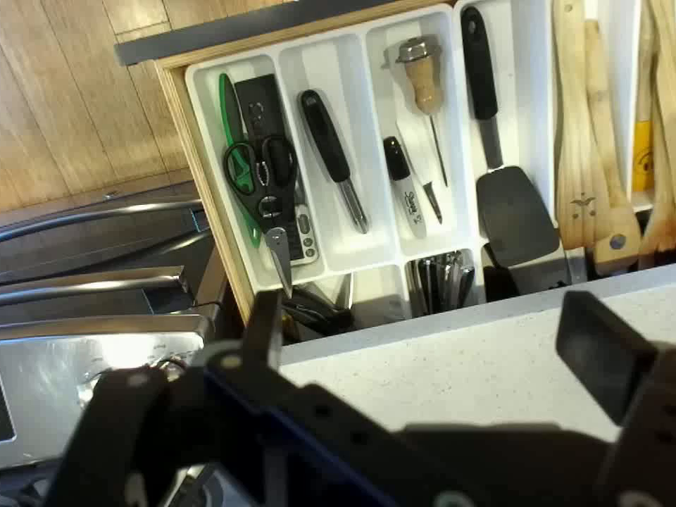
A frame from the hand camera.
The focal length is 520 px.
Input: What distance separates the countertop seen at (443, 373) from the camera?
Output: around 63.3 centimetres
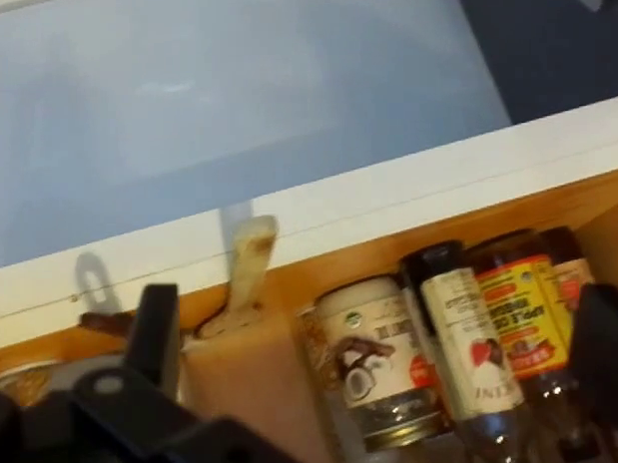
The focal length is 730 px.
Input: What distance separates the wooden spoon seen at (250, 263) from the camera?
Output: around 42.2 centimetres
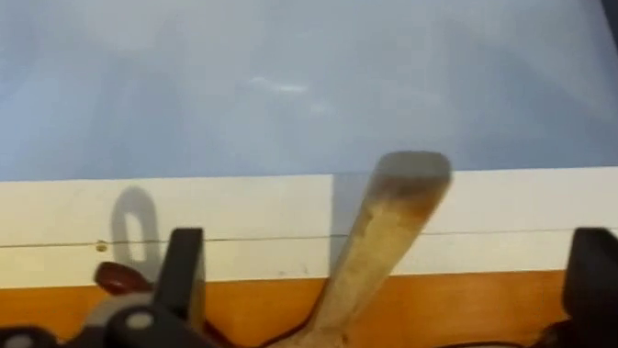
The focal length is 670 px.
Input: What distance separates pixel (228, 338) from the camera?
Output: around 36.4 centimetres
